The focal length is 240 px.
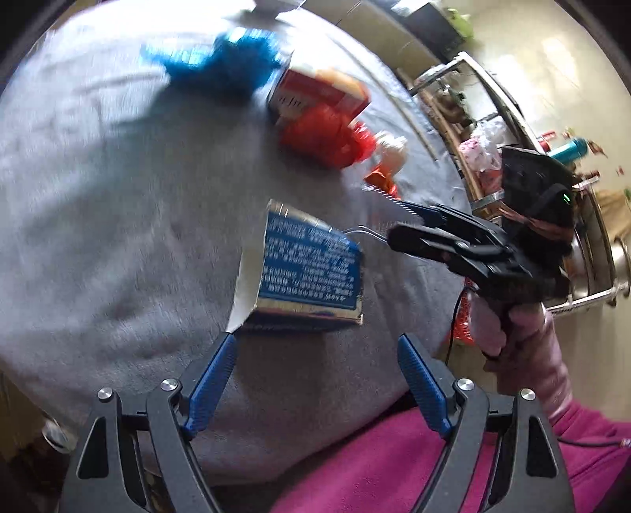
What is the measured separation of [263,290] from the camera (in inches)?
4.50

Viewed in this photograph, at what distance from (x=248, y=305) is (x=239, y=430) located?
8.3 cm

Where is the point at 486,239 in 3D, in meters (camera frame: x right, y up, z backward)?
(0.146, 0.027, -0.166)

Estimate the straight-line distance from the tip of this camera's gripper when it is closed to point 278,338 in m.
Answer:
0.035

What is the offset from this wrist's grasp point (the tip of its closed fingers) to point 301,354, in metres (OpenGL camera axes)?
(-0.009, -0.023, -0.030)

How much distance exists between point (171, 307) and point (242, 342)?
0.048 metres

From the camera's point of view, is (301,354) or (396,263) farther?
(396,263)

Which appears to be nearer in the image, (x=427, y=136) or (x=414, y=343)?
(x=414, y=343)

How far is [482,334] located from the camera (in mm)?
191

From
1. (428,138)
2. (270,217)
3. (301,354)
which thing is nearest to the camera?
(270,217)

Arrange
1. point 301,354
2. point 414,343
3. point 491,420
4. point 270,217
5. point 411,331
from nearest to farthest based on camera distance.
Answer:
point 491,420 < point 414,343 < point 270,217 < point 301,354 < point 411,331

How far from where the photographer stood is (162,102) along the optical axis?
0.139m

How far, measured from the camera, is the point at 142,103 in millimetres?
128

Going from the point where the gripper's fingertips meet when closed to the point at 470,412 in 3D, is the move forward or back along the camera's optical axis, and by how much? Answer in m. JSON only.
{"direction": "back", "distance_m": 0.076}

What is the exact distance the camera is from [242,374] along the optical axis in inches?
5.30

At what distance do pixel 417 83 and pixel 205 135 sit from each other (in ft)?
5.011

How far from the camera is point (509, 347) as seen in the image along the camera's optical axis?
18.0 centimetres

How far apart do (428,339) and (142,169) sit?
12.31 inches

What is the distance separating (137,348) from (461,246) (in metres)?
0.199

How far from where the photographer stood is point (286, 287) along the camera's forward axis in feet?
0.397

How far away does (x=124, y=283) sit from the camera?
10.8 cm

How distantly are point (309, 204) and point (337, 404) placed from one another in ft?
0.533

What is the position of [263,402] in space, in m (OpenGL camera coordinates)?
(-0.032, -0.084, -0.137)

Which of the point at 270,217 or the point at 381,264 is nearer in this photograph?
the point at 270,217

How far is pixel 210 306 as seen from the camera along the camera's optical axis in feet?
0.446

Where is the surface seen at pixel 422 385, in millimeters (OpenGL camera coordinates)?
(42, -45, -81)

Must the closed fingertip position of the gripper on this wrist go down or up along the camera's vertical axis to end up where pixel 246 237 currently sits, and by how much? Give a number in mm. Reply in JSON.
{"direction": "up", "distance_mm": 58}
